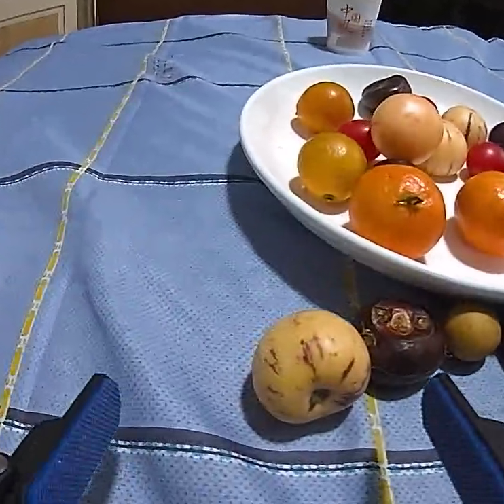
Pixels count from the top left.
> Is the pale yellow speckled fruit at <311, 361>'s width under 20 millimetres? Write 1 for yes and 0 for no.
0
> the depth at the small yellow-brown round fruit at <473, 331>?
158 millimetres.
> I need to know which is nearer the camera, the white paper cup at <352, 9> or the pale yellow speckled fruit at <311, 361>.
The pale yellow speckled fruit.
